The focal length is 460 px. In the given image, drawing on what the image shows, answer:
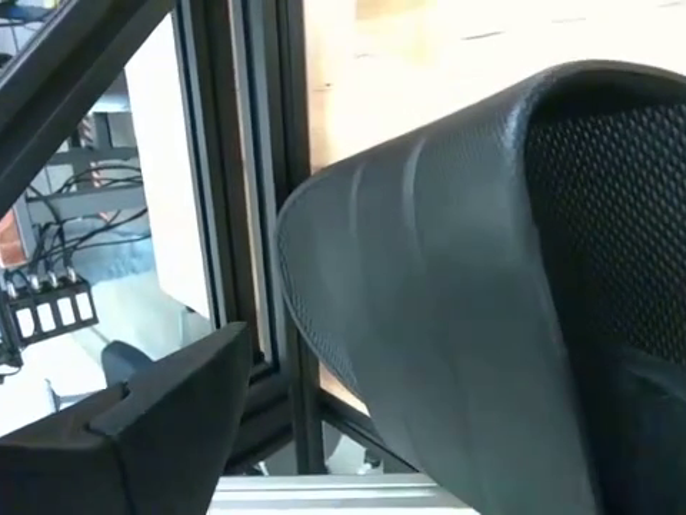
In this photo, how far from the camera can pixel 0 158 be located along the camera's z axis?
0.144 m

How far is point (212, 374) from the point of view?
8.5cm

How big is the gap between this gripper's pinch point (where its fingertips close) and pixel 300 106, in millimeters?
119

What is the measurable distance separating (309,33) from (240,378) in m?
0.136

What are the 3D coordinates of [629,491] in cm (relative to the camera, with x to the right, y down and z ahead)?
(5.0, 4.1, 7.8)

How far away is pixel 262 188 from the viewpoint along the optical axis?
208 millimetres

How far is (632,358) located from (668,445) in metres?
0.017

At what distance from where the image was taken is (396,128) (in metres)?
0.162

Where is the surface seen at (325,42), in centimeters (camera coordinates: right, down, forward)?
(-0.7, -8.0, 17.2)

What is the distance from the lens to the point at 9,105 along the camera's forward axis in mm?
142

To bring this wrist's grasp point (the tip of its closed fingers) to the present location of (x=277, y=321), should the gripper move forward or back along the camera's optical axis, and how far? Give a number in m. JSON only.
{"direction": "forward", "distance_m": 0.119}

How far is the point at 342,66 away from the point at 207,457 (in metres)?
0.139

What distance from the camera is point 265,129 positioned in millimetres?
192

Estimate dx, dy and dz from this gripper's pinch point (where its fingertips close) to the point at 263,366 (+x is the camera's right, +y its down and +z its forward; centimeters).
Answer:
(-5.5, 3.5, 12.7)

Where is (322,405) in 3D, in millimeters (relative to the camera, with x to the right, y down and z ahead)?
(-10, 73, 228)

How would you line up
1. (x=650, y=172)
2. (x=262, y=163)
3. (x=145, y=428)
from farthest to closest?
(x=262, y=163) > (x=650, y=172) > (x=145, y=428)

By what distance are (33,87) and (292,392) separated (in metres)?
0.161

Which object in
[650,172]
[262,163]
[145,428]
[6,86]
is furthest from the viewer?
[262,163]

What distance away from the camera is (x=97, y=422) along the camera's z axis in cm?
6.2

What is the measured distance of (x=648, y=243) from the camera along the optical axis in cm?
10.1

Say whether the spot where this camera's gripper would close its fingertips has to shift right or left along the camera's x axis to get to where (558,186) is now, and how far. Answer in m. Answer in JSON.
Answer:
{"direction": "right", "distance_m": 0.038}

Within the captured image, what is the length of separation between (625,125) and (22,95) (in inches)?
6.56

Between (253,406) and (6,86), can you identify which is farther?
(253,406)

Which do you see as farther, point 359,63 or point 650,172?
point 359,63

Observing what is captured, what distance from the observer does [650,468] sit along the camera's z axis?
7.3cm

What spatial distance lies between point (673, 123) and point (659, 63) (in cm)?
2.2

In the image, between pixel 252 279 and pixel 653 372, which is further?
pixel 252 279
